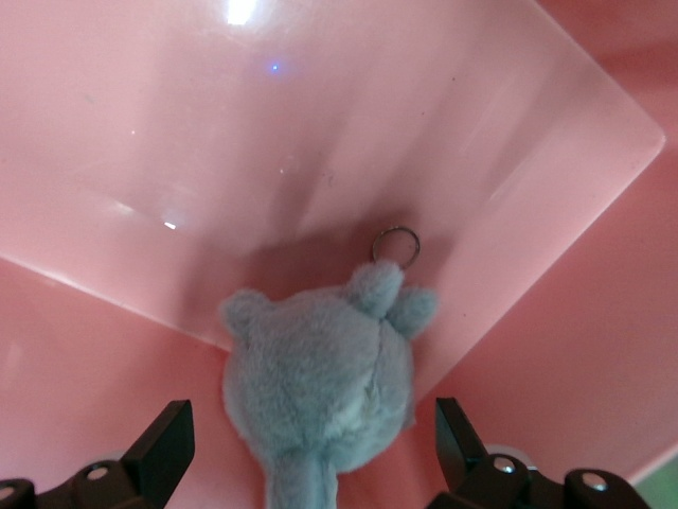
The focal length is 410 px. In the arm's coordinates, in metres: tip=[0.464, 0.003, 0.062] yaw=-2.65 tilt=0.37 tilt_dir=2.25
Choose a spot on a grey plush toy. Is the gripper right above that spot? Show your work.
Grey plush toy: pixel (319, 398)
Spot straight below the gripper: (314, 404)
Gap right in the picture ≈ 0.002 m
Gap up in the picture ≈ 0.001 m
Picture right, in the arm's axes = (cos(yaw), sin(yaw)) = (cos(-2.65), sin(-2.65)) = (-0.882, -0.472)
Picture up, in the arm's axes = (-sin(yaw), cos(yaw)) = (0.472, -0.882)
Move = gap right × picture right + gap up × picture up = 0.002 × (-0.882, -0.472) + 0.001 × (0.472, -0.882) = (-0.001, -0.002) m
New position = tip + move = (0.464, 0.003) + (-0.001, -0.002) = (0.463, 0.001) m
Length of the move = √((-0.001)² + (-0.002)²) = 0.002 m
Lined up (within 0.02 m)? 0.002 < 0.02, so yes
